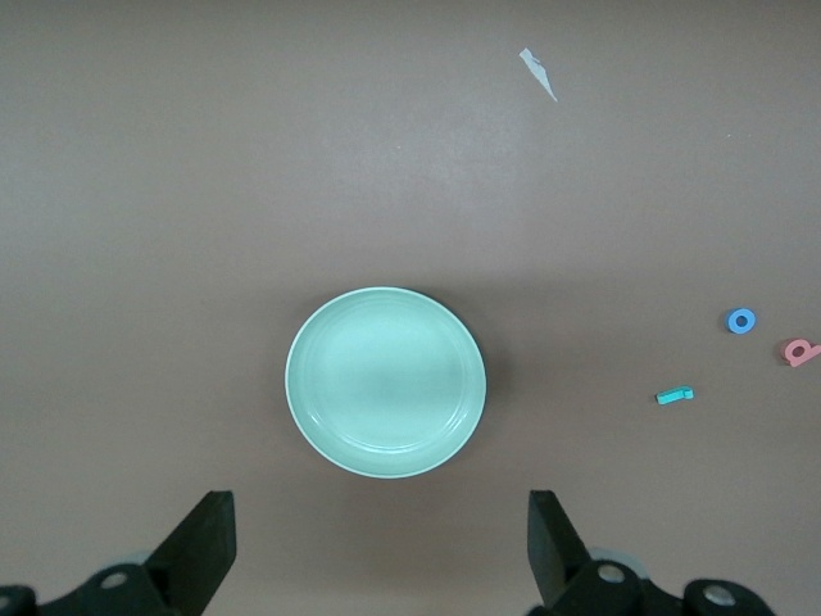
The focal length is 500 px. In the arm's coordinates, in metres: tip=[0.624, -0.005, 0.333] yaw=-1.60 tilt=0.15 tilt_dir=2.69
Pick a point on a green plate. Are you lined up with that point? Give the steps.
Green plate: pixel (386, 368)
Spot straight below the gripper: (424, 303)
Error right in the image: about -0.040 m
Error up in the image: about -0.071 m
Image right, in the arm's axes = (cos(yaw), sin(yaw)) = (cos(-1.60), sin(-1.60)) = (-0.029, -1.000)
Image up, in the arm's axes = (-sin(yaw), cos(yaw)) = (1.000, -0.029)
Move = error right * image right + error up * image up = -0.040 * (-0.029, -1.000) + (-0.071) * (1.000, -0.029) = (-0.070, 0.042) m
Target = tip + move = (0.624, -0.005) + (-0.070, 0.042) = (0.554, 0.037) m
Length of the move = sqrt((-0.070)^2 + 0.042^2) = 0.082 m
Lined up (within 0.02 m)? 0.082 >= 0.02, so no
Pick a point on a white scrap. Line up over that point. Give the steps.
White scrap: pixel (531, 60)
Spot straight below the gripper: (424, 303)
Error right in the image: about 0.100 m
Error up in the image: about 0.219 m
Image right, in the arm's axes = (cos(yaw), sin(yaw)) = (cos(-1.60), sin(-1.60)) = (-0.029, -1.000)
Image up, in the arm's axes = (-sin(yaw), cos(yaw)) = (1.000, -0.029)
Move = error right * image right + error up * image up = 0.100 * (-0.029, -1.000) + 0.219 * (1.000, -0.029) = (0.216, -0.106) m
Target = tip + move = (0.624, -0.005) + (0.216, -0.106) = (0.840, -0.111) m
Length of the move = sqrt(0.216^2 + (-0.106)^2) = 0.241 m
Already lined up (within 0.02 m)? 0.241 >= 0.02, so no
